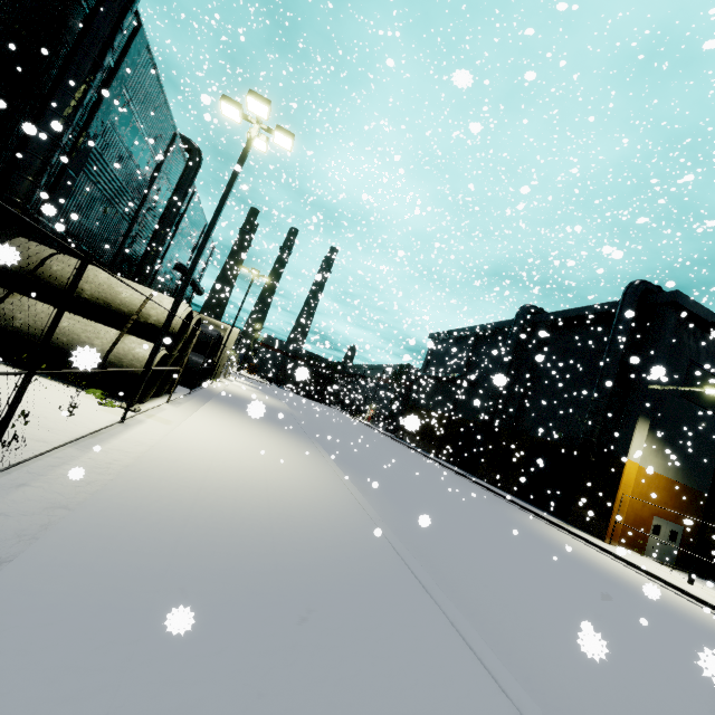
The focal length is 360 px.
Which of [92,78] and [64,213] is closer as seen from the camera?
[92,78]

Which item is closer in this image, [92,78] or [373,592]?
[373,592]

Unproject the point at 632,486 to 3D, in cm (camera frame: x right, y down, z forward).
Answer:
(1624, 761, 2108)

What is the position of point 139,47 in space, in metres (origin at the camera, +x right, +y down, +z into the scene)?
(-10.19, -14.46, 16.67)

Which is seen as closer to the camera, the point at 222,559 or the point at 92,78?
the point at 222,559

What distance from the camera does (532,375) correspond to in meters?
31.3

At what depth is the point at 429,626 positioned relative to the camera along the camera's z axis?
15.2ft

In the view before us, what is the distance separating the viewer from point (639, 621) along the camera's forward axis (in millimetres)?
9188

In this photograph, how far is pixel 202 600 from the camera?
11.6ft

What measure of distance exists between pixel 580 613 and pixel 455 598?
13.0 ft

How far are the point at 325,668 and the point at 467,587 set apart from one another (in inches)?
194

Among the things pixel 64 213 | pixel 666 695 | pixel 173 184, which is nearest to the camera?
pixel 666 695

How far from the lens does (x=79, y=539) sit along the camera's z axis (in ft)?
12.3

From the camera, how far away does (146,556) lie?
3863mm

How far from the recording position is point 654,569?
57.3 feet

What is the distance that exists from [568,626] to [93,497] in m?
8.75

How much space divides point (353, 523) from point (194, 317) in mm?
11156

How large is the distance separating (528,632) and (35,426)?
9.66 m

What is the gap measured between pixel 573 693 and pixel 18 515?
7.35 metres

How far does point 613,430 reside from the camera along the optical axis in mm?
22922

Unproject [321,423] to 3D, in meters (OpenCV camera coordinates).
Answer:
(-3.07, 5.61, 30.19)

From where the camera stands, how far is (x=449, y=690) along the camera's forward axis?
357 cm

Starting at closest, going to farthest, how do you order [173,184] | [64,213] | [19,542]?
[19,542]
[64,213]
[173,184]
